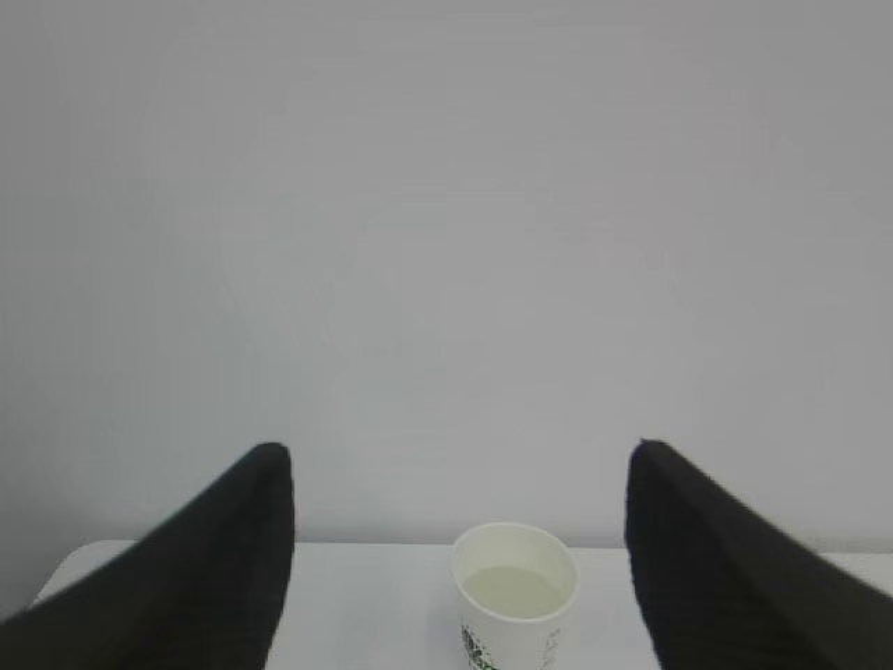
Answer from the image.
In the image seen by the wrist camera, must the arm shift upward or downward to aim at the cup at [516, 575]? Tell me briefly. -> Move down in the image.
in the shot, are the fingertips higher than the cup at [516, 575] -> Yes.
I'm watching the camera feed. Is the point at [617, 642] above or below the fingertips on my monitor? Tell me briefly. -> The point at [617, 642] appears below the fingertips in the image.
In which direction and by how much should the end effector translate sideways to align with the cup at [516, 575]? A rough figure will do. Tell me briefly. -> 5 cm to the right, approximately.
